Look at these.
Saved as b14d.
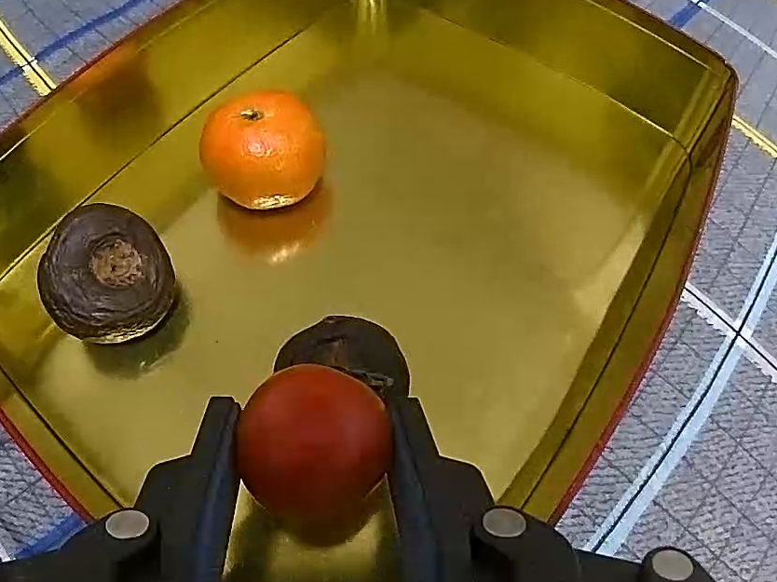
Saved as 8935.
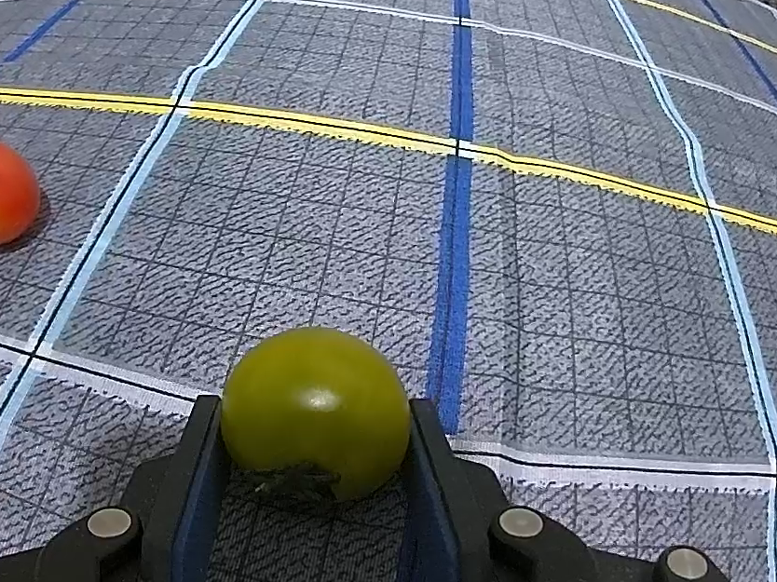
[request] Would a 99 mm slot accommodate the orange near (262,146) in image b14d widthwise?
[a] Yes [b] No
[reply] [a] Yes
